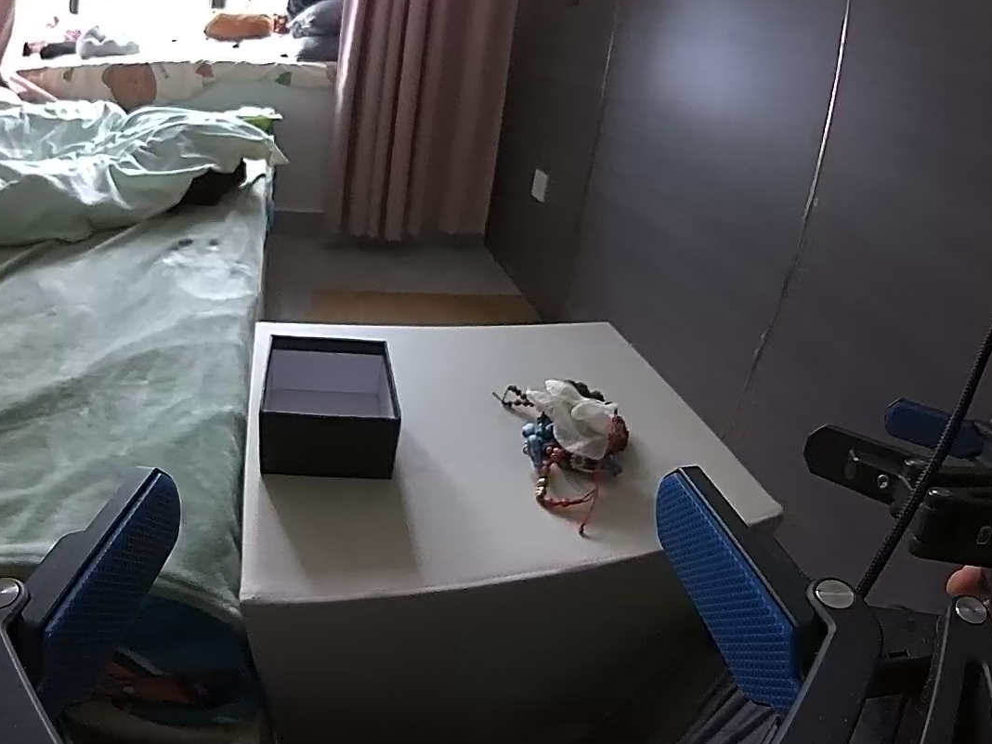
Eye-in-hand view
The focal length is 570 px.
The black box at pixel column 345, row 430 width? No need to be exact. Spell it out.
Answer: Eleven centimetres.
